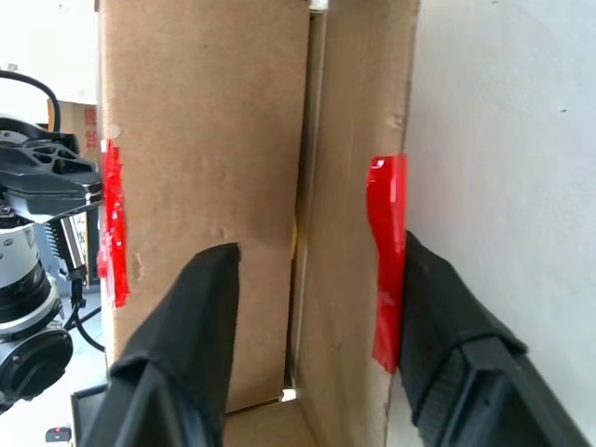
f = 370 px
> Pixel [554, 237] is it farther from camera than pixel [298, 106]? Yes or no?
no
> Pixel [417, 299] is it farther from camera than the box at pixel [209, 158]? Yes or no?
no
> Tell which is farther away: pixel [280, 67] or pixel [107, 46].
pixel [280, 67]
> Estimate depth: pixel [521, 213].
10.0 centimeters
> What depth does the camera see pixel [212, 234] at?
11.4 centimeters
